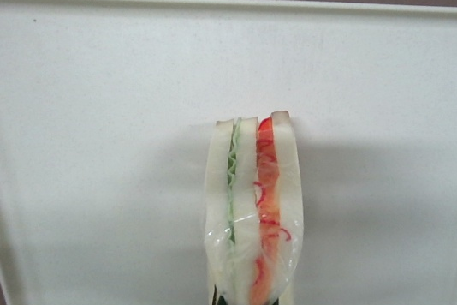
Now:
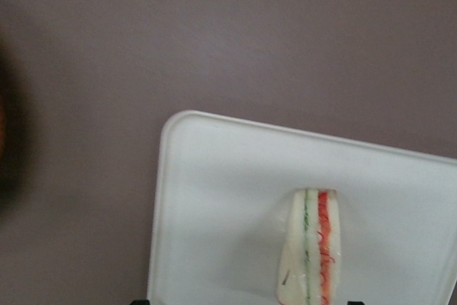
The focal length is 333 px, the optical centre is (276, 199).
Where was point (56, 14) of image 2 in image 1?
out of view
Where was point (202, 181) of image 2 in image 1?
[45, 126]
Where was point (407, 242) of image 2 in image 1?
[410, 172]
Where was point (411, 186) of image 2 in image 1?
[400, 73]
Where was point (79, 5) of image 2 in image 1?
out of view
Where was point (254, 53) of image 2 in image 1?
out of view
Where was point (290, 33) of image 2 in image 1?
out of view
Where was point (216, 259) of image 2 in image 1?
[110, 250]
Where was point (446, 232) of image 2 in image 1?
out of view
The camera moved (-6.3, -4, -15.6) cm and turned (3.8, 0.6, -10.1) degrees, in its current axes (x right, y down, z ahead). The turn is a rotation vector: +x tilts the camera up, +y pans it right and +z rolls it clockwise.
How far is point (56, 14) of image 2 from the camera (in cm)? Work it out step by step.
In image 1: out of view, so can't triangulate
Depth by eye ≈ 33.0 cm
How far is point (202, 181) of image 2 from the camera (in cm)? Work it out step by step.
In image 1: (45, 126)
Lens distortion: small
Corrected for the turn = (45, 126) rotated by (-3.8, -0.6, 10.1) degrees = (58, 109)
Shift in x = 58 - 202 = -144 px
Pixels from centre = 58 - 276 = -218 px
Depth = (focal length · move right - pixels from centre · move ahead) / shift = (333 · (-6.3) - (-218) · (-15.6)) / (-144) = (-2097.9 - 3400.8) / (-144) = -5498.7 / (-144) = 38.2 cm
